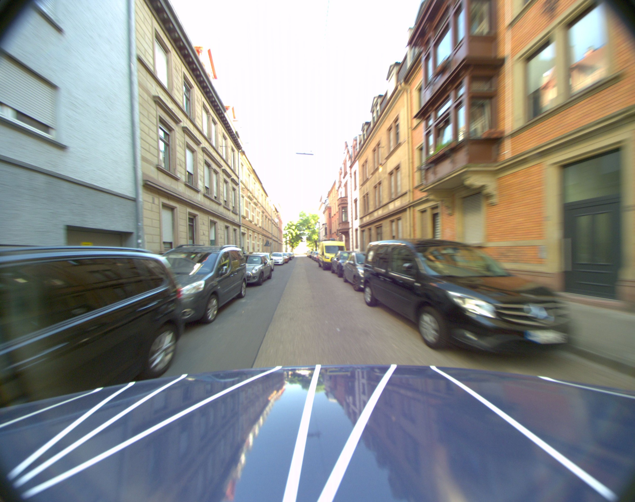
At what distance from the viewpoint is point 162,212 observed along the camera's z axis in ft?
31.0

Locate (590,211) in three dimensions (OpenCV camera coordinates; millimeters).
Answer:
(6163, -946, 5051)

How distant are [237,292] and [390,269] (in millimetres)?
4724

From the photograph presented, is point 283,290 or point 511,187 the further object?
point 283,290

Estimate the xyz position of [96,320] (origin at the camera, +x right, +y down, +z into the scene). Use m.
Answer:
(-2.24, 0.68, 2.24)

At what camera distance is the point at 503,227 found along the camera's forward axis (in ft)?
23.1

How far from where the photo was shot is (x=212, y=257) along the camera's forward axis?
5.83 meters

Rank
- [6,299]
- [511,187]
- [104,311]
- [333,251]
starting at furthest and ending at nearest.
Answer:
[333,251] → [511,187] → [104,311] → [6,299]

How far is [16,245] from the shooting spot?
4.44 m

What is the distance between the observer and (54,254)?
5073 mm

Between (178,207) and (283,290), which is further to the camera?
(178,207)

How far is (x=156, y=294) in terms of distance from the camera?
2.97 metres

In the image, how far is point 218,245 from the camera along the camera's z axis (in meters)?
15.2

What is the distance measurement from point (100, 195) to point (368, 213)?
18.4 meters

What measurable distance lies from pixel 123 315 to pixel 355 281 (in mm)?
6967

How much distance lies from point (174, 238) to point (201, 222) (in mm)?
2862

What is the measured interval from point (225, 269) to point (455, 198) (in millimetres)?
9065

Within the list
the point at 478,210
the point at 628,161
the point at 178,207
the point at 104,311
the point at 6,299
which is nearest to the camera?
the point at 6,299

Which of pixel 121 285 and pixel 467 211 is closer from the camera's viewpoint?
pixel 121 285

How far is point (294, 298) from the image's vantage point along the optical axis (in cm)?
789

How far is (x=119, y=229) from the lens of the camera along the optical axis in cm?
695

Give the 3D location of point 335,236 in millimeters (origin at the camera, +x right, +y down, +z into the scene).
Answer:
(3057, -3250, 41950)

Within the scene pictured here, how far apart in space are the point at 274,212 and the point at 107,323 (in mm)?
48477
